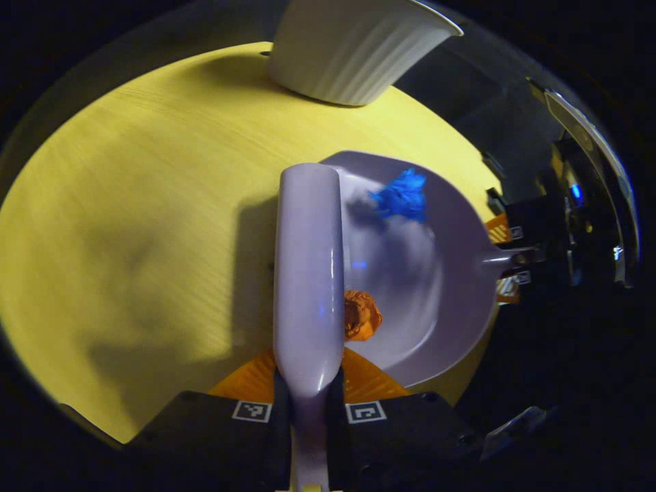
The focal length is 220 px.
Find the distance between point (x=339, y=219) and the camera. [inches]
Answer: About 5.0 in
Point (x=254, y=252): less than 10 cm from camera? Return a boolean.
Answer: False
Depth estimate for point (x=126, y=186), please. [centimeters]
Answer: About 10.9 cm
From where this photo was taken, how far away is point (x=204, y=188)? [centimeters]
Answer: About 13.7 cm
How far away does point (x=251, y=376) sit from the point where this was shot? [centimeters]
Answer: About 8.8 cm
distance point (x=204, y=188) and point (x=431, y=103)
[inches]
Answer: About 29.2 in
